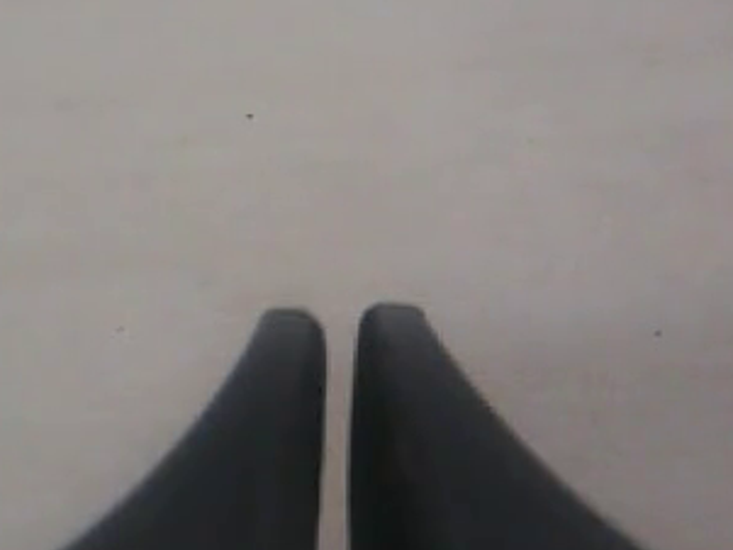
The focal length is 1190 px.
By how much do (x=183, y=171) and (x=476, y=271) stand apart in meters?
0.124

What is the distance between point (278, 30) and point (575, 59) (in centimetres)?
13.4

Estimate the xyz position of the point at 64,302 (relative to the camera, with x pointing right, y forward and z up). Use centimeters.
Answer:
(-10.0, 40.0, -0.9)

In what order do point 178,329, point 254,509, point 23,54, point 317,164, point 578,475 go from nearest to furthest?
point 254,509, point 578,475, point 178,329, point 317,164, point 23,54

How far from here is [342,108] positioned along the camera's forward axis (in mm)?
482

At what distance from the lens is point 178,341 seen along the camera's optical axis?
38.4cm

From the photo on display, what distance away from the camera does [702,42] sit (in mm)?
511

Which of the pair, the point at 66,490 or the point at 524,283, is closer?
the point at 66,490

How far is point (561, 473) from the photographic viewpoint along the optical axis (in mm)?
338

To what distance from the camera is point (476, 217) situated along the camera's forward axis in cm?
42.4

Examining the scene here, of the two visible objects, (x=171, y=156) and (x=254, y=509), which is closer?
(x=254, y=509)

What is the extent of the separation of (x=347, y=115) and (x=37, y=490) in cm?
20.2

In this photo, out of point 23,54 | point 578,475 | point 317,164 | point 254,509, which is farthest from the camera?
point 23,54

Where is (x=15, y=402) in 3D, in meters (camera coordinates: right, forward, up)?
(-0.105, 0.367, -0.038)

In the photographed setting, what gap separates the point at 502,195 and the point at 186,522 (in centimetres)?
36.3

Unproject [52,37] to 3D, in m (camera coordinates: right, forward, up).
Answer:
(-0.144, 0.539, 0.108)

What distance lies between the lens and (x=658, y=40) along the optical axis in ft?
1.686

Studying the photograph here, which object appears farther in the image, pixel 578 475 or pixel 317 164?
pixel 317 164

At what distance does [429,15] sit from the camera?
539mm

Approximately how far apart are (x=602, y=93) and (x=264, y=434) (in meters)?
0.414

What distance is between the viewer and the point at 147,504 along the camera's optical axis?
81mm

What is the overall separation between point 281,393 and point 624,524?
0.806 feet

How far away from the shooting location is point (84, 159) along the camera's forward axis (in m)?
0.464
